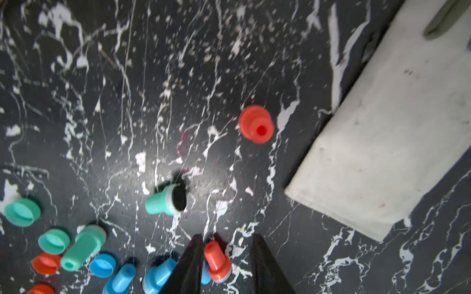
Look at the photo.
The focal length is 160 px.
fingertip distance (the red stamp at <216, 259>) (centimetres) = 10.3
forward reach from the jaw tips to the teal stamp at <165, 200> (centimetres) = 4.8
distance camera to the white cloth at <382, 140> (centimetres) = 15.2
the white cloth at <382, 140> left-right relation to gripper = right
the blue cap at <101, 264> L-R distance from jaws (centimetres; count right as positive) = -15.2
